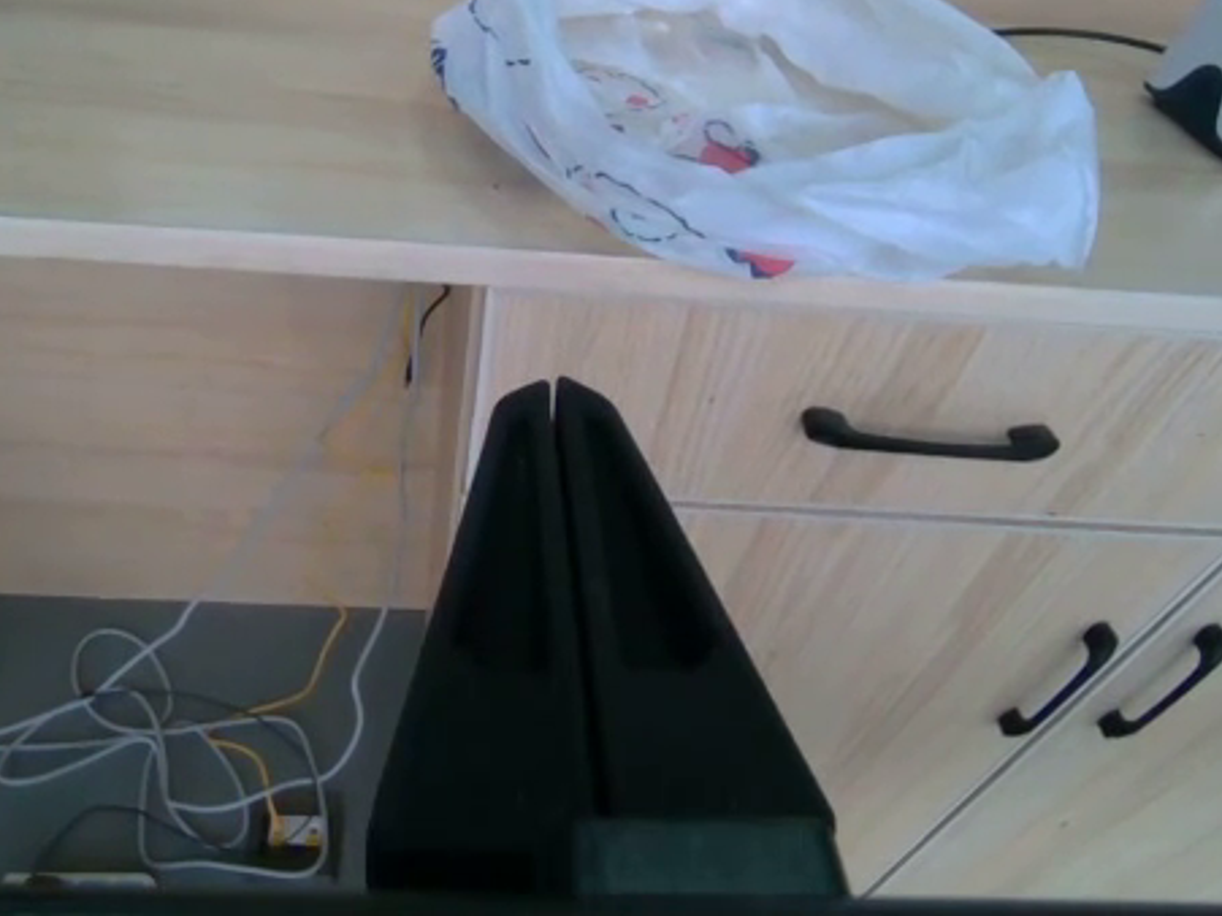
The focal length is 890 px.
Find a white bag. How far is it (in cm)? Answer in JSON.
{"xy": [741, 90], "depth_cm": 49.1}
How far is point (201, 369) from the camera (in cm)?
98.4
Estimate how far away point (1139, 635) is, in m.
0.563
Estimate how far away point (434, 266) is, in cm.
36.2
